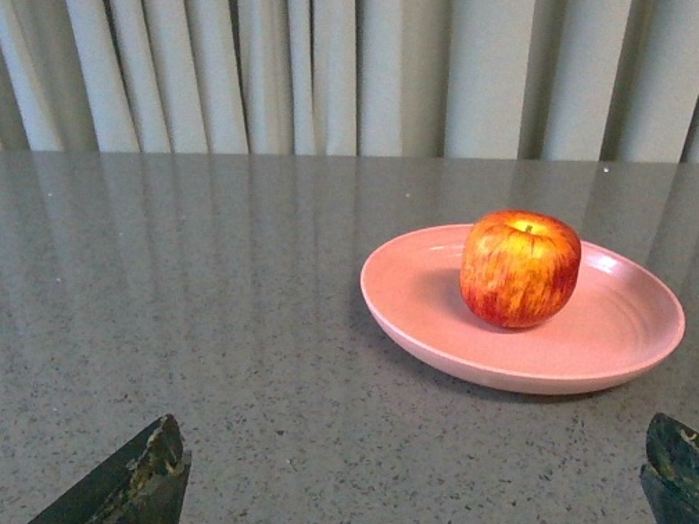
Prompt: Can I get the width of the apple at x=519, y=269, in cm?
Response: 6.7 centimeters

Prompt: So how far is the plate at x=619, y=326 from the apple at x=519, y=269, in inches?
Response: 3.6 inches

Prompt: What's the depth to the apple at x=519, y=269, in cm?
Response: 30.8 centimeters

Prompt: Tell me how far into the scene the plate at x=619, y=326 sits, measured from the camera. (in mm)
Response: 349 millimeters

